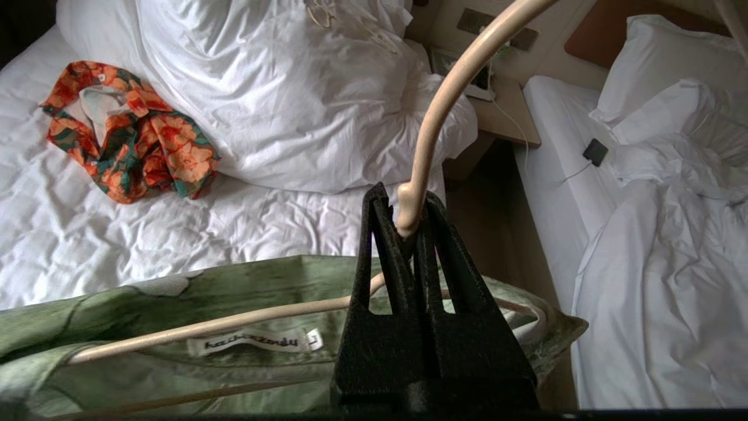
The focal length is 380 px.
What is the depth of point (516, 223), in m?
1.814
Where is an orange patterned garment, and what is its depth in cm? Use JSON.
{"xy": [141, 148], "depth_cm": 78.9}
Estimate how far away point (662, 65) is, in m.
1.471
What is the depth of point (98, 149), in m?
0.834
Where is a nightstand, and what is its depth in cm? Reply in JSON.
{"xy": [497, 127], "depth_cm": 152.9}
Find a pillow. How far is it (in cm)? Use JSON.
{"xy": [668, 53], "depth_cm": 146.8}
